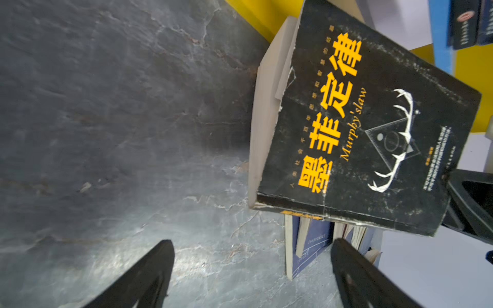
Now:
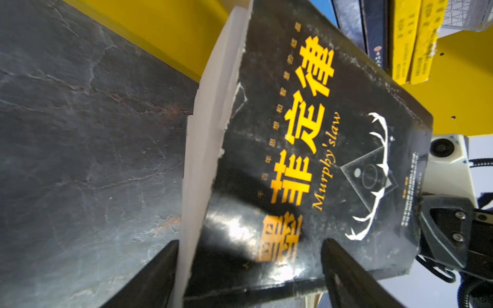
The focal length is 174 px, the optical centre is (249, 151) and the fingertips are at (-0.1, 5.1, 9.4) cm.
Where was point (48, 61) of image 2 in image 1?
[182, 18]
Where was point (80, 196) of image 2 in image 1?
[194, 127]
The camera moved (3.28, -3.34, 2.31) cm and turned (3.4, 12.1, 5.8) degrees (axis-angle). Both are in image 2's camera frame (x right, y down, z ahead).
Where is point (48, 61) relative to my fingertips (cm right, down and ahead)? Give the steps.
In image 1: (182, 18)
Lens distortion: small
Without the rotation = (182, 18) rotated by (-3.4, -12.1, -5.8) degrees = (125, 29)
Shift in x = 125 − 48 = 77 px
Pixels from centre = 125 − 249 = -124 px
Depth = (focal length × move right − pixels from centre × move ahead) ÷ shift = (174 × 3.28 − (-124) × 2.31) ÷ 77 = (570.72 − (-286.44)) ÷ 77 = 857.16 ÷ 77 = 11.1 cm
Right of the camera ≈ -12.9 cm
Down from the camera ≈ -5.4 cm
Offset = (right, down, depth) − fingertips = (-12.9, -5.4, 11.1) − (-0.1, 5.1, 9.4) = (-12.8, -10.5, 1.7) cm
Between the fingers? no
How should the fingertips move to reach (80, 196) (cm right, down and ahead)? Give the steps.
In image 1: (194, 127)
Lens distortion: small
Without the rotation = (194, 127) rotated by (-3.4, -12.1, -5.8) degrees = (149, 144)
Shift in x = 149 − 80 = 69 px
Pixels from centre = 149 − 249 = -100 px
Depth = (focal length × move right − pixels from centre × move ahead) ÷ shift = (174 × 3.28 − (-100) × 2.31) ÷ 69 = (570.72 − (-231)) ÷ 69 = 801.72 ÷ 69 = 11.6 cm
Right of the camera ≈ -11.3 cm
Down from the camera ≈ 2.8 cm
Offset = (right, down, depth) − fingertips = (-11.3, 2.8, 11.6) − (-0.1, 5.1, 9.4) = (-11.2, -2.3, 2.2) cm
Between the fingers? no
